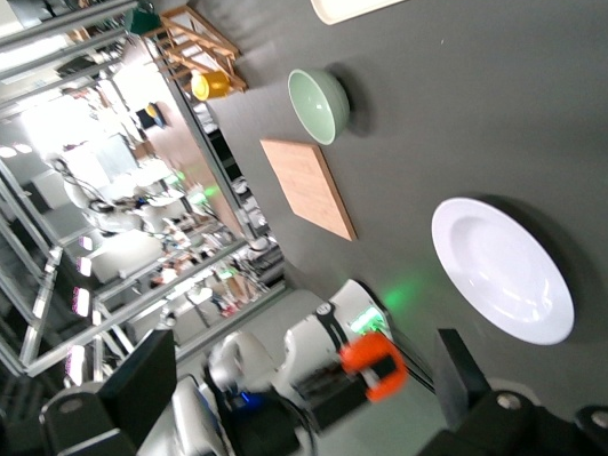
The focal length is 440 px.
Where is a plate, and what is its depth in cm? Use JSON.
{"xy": [496, 263], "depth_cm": 60.4}
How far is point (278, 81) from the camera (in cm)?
94.5
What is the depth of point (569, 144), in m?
0.427
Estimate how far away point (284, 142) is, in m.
1.073
